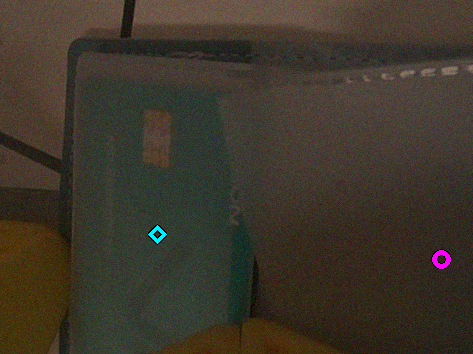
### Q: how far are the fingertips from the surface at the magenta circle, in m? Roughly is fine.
0.04

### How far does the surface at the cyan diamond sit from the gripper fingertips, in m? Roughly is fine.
0.03

